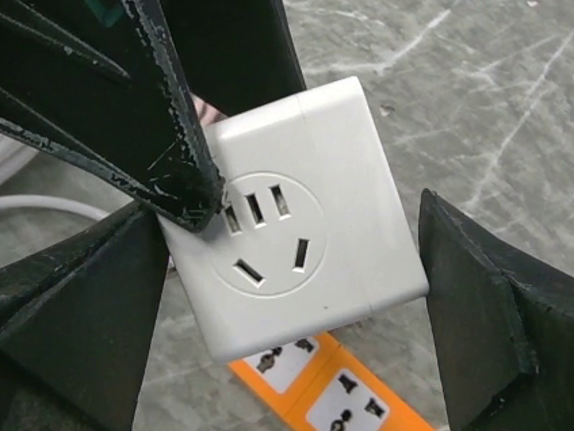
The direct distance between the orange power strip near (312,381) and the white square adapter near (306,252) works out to 18.7 centimetres.
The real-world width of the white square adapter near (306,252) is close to 5.6 centimetres.
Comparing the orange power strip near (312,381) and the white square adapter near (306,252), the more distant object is the orange power strip.
